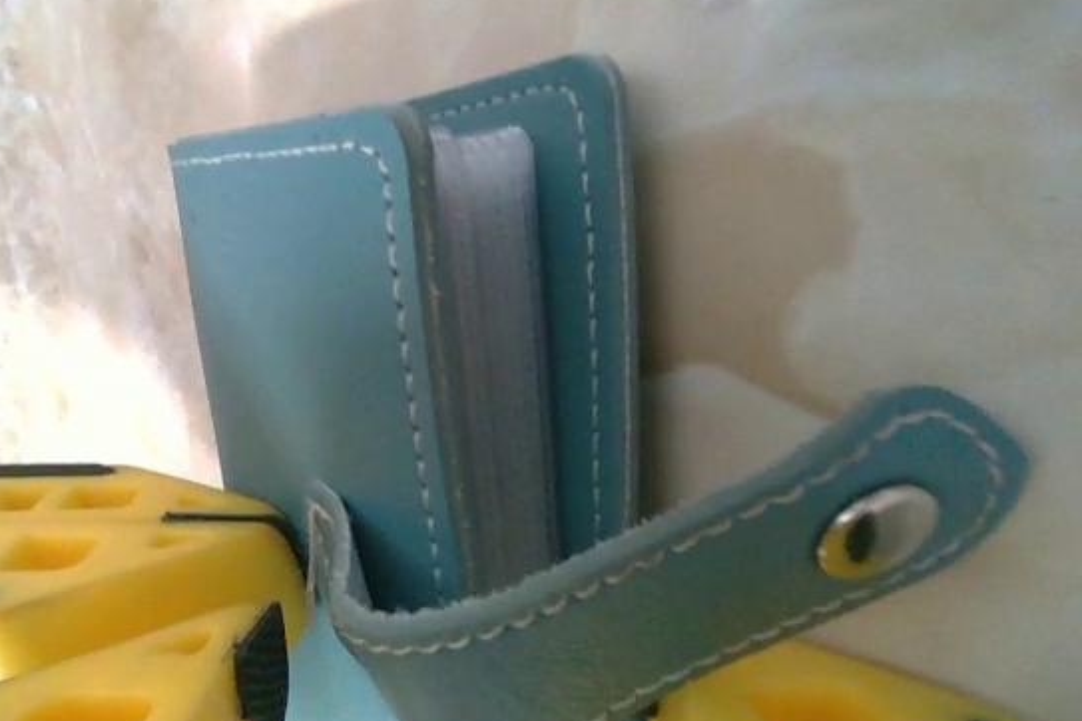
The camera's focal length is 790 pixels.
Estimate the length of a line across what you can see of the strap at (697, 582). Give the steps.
Actual size: about 5.5 cm
Endpoints: (343, 642), (989, 533)
Size in the image = sqrt((989 - 343)^2 + (642 - 533)^2) = 655 px
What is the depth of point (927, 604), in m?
0.069
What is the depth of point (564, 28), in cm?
8.5
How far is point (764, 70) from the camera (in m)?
0.070
